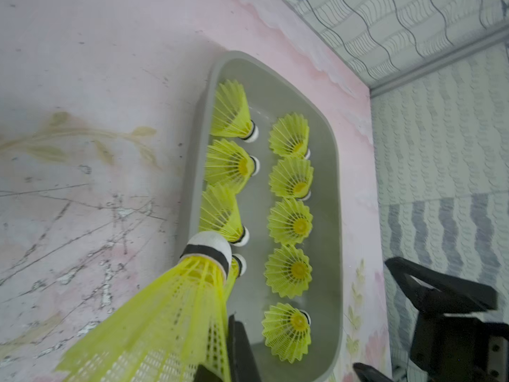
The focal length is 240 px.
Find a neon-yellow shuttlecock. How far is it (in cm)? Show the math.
Position in the image: (285, 322)
Endpoints: (262, 333), (310, 332)
Size in the image = √((310 - 262)² + (333 - 332)²) = 48 px
Real size ≈ 6.1 cm
Distance = focal length · real size / size in the image = 240 · 6.1 / 48 = 30.5 cm
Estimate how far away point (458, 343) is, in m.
0.213
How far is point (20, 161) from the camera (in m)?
0.190
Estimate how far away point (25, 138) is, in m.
0.193
